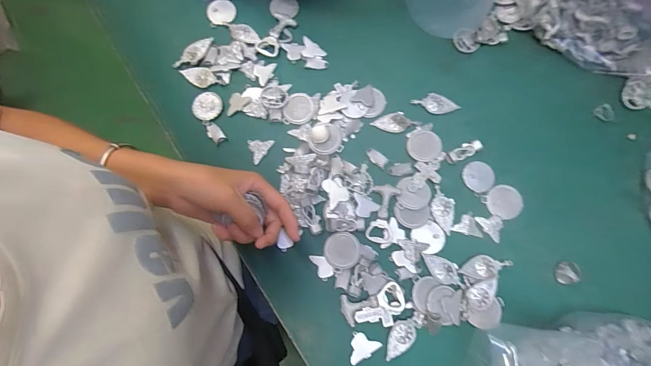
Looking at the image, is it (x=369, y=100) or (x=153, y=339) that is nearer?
(x=153, y=339)

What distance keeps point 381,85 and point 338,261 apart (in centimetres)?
22.5

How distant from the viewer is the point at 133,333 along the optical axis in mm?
206

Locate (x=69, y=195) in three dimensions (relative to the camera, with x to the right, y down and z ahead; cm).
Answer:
(-16.4, 0.8, 22.0)

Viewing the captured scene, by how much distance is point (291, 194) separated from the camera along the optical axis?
401 mm

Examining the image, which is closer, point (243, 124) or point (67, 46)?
point (243, 124)

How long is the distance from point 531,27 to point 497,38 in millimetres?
44

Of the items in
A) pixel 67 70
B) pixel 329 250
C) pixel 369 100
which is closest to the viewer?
pixel 329 250

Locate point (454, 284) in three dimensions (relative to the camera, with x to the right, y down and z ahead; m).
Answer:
(0.141, 0.112, 0.377)

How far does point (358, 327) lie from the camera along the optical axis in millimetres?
370

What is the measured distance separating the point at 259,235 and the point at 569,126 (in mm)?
397

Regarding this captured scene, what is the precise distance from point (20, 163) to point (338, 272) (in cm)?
28.6

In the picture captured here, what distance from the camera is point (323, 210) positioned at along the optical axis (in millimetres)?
400

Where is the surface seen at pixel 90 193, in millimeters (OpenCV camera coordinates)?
(-158, 7, 231)

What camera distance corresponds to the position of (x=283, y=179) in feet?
1.339

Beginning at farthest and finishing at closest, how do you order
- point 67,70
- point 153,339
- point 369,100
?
point 67,70, point 369,100, point 153,339

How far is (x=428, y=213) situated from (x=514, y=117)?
16.8 cm

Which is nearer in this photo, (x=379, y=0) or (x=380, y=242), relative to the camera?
(x=380, y=242)

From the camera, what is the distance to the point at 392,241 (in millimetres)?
390

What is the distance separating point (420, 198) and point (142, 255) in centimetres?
29.0

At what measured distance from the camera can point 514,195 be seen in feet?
1.321

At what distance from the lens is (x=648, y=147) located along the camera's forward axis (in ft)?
1.364

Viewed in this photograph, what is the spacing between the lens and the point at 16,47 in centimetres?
122.3
